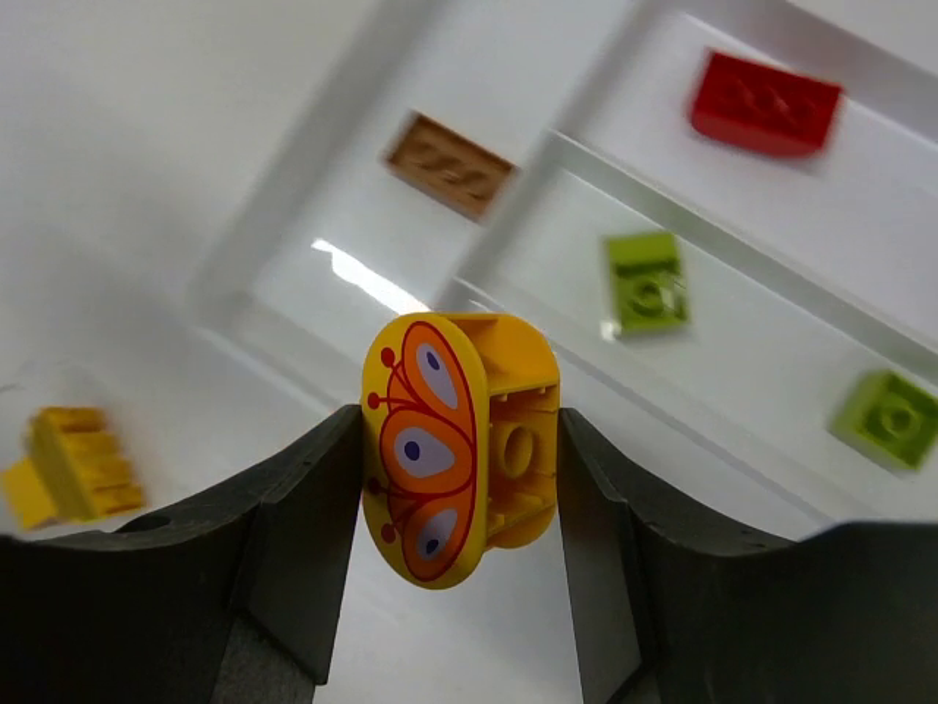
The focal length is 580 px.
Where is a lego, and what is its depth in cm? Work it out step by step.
Pixel: (759, 109)
Edge pixels: (696, 91), (829, 127)
Span in the image = sqrt((829 - 696)^2 + (127 - 91)^2) = 138 px
Actual span ≈ 6.1 cm
Depth = focal length * actual span / span in the image = 580 * 6.1 / 138 = 25.6 cm
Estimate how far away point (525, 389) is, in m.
0.131
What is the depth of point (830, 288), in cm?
26.8
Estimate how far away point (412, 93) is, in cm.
30.4
